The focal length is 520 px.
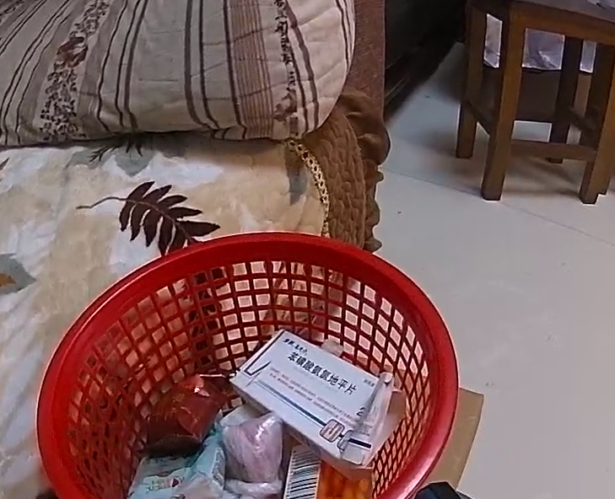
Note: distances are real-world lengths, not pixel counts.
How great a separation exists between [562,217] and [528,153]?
16.9 centimetres

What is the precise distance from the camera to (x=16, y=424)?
24.5 cm

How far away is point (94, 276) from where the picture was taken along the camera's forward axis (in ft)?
1.084

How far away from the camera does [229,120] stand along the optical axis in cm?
42.5

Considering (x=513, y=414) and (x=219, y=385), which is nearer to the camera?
(x=219, y=385)

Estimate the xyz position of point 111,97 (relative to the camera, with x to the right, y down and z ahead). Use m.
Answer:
(-0.178, -0.151, 0.456)

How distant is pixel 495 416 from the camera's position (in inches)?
28.71

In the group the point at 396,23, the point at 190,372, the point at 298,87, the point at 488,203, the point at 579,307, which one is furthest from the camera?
the point at 396,23

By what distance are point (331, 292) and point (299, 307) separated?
0.028 m

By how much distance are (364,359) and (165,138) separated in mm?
293

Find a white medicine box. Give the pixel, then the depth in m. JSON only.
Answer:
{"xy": [312, 398], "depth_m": 0.293}

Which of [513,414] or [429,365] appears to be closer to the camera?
[429,365]

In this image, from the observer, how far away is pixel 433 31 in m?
1.647

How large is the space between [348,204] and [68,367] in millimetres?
366

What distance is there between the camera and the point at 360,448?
0.244 metres

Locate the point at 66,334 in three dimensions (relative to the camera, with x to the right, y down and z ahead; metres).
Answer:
(-0.135, 0.046, 0.266)

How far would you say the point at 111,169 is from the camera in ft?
1.414

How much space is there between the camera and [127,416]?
0.980 feet
